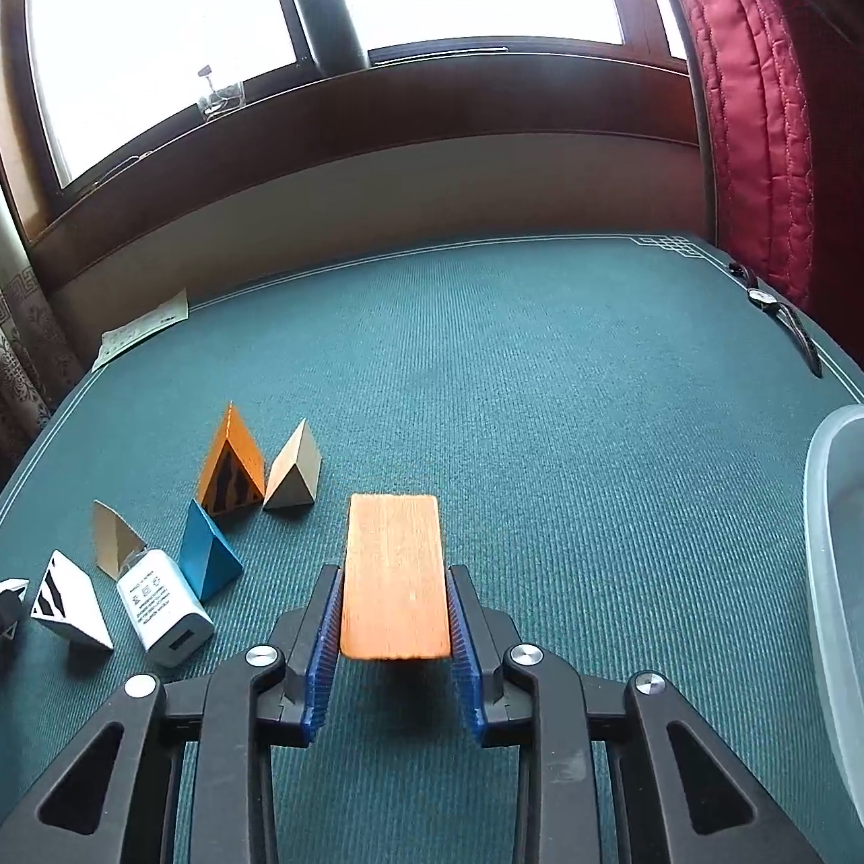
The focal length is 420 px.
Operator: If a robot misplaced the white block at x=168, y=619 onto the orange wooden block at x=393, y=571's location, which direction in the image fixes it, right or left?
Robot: left
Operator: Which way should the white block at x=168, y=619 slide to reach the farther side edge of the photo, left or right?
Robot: right
